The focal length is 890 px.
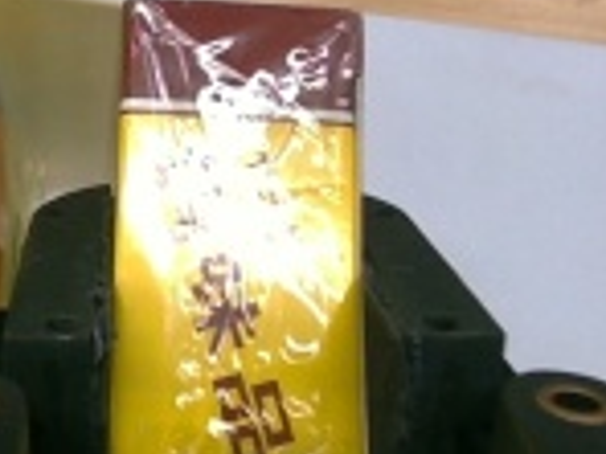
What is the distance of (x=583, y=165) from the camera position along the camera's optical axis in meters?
0.305

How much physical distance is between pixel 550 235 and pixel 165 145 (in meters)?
0.222

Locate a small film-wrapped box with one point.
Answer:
(239, 104)

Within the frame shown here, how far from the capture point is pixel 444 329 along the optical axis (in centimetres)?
7.9

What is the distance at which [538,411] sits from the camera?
0.238 ft

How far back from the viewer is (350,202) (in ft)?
0.301

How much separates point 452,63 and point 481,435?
247 mm

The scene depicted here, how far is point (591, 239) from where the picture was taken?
11.61 inches

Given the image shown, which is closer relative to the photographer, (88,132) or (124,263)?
(124,263)

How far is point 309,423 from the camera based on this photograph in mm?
86

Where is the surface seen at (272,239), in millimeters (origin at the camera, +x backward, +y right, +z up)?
(-89, -3, -1)

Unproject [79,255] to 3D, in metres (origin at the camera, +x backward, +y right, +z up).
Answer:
(-0.086, -0.022, -0.003)

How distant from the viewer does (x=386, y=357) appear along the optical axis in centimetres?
8.1

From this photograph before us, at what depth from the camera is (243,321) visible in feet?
0.285

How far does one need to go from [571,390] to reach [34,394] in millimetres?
43

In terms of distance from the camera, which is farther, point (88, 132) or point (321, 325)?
point (88, 132)
